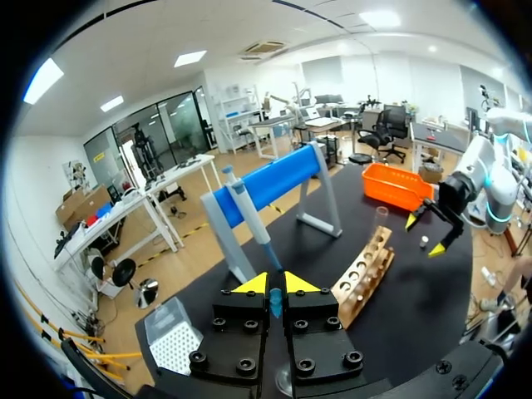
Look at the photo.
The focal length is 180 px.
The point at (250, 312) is 29.3 centimeters above the table.
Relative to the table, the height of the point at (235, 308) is 29.7 centimeters.
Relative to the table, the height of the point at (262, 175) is 25.7 centimeters.
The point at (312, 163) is 23.0 centimeters above the table.
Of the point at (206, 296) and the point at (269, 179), the point at (269, 179) is higher.
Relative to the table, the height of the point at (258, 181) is 25.0 centimeters.
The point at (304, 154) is 25.5 centimeters above the table.
